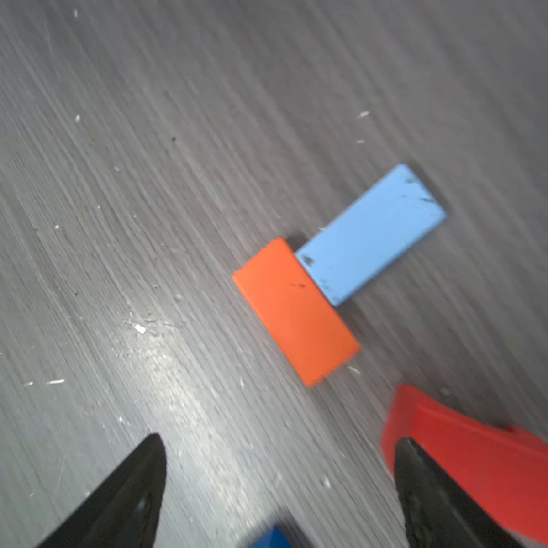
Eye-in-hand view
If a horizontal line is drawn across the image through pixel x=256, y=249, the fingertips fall below it.
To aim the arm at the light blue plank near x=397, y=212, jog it 0.05 meters right and 0.05 meters up.
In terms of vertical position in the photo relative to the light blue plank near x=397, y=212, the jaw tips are further down.
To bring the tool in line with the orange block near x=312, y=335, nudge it right.
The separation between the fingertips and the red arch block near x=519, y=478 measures 0.09 meters.
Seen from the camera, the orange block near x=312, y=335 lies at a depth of 0.14 meters.
